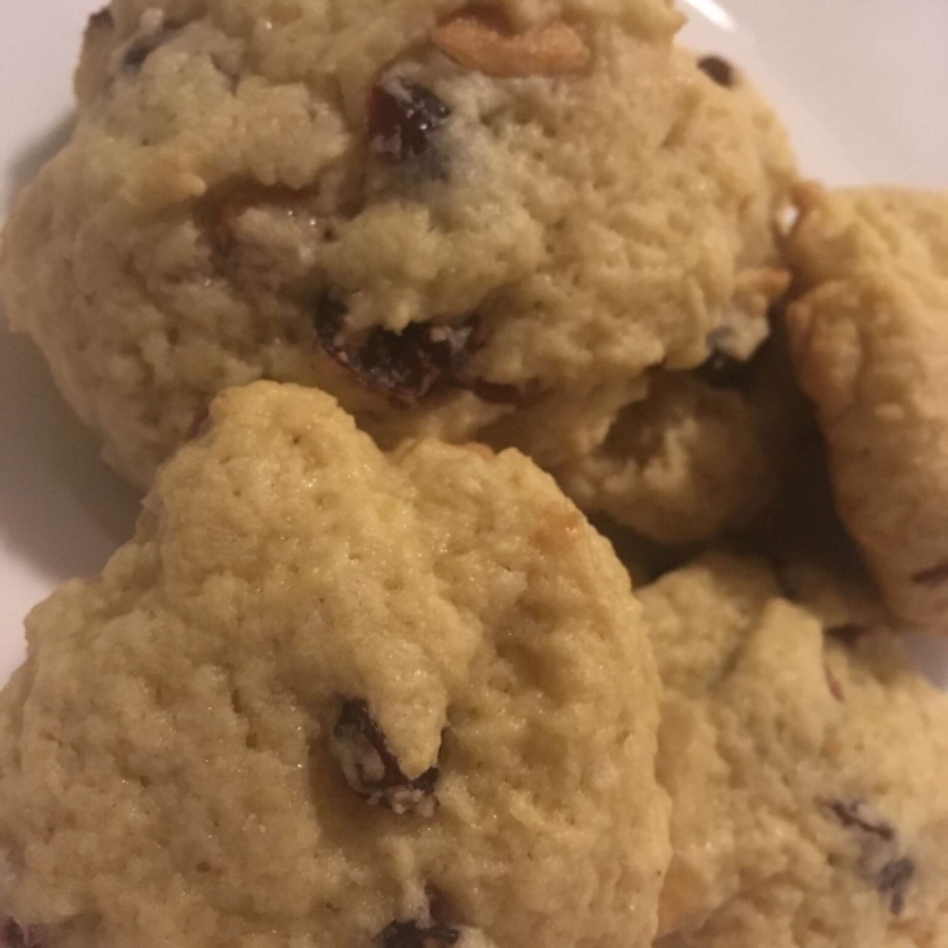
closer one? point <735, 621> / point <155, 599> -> Point <155, 599> is closer.
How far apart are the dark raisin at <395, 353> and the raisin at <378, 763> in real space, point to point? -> Around 0.041 metres.
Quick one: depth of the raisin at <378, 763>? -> It's roughly 0.144 metres from the lens.
